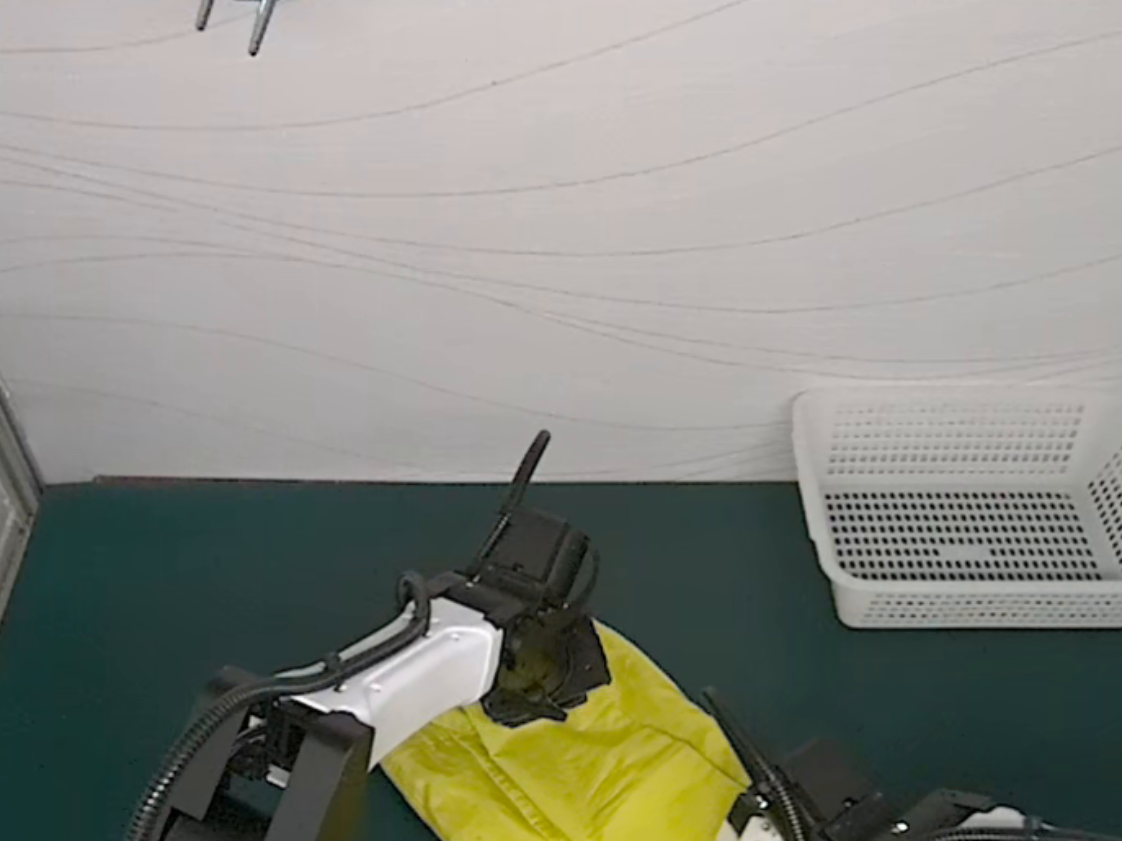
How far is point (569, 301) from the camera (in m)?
1.105
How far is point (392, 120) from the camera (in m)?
0.930
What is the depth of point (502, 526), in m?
0.866
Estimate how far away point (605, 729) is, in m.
1.025
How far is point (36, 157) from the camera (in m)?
0.977
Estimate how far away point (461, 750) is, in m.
1.012
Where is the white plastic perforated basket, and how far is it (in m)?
(1070, 510), 1.214 m
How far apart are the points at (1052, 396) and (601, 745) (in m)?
0.590
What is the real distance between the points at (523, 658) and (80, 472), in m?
0.681
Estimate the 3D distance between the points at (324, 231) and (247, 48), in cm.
27.9
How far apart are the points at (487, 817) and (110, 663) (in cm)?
39.8
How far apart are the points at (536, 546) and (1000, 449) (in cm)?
60.1
